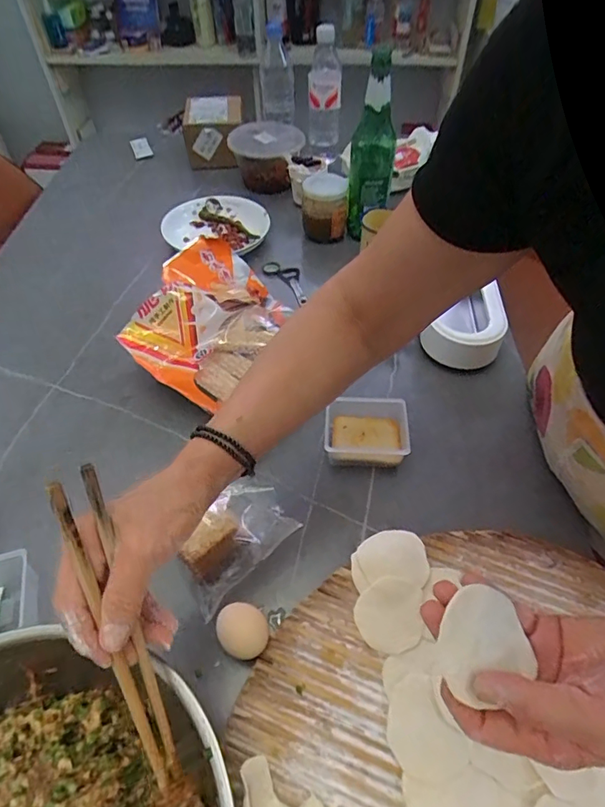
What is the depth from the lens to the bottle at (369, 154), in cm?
72.7
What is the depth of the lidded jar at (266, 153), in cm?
93.6
